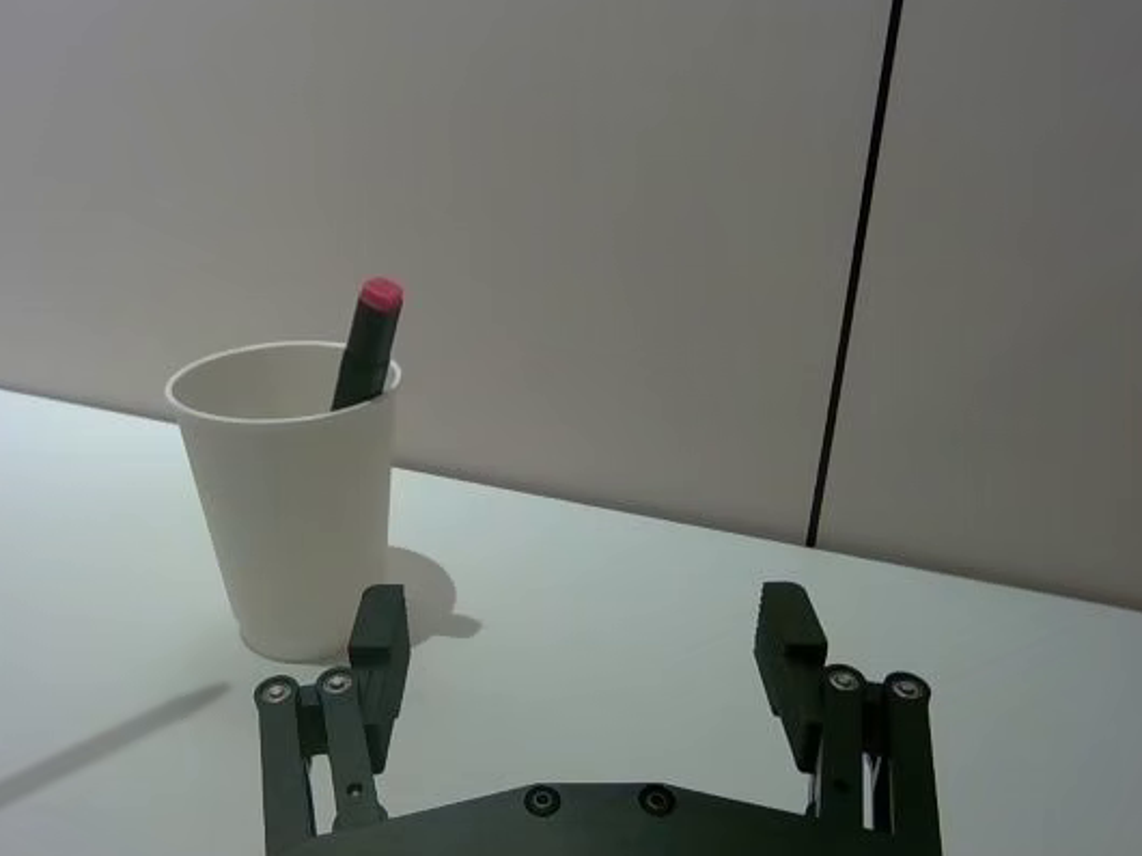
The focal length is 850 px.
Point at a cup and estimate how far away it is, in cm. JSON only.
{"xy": [294, 473], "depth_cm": 29.5}
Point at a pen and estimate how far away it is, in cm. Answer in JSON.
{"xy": [365, 363], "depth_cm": 29.5}
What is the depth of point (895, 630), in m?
0.369
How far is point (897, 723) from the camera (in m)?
0.142
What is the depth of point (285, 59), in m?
0.438
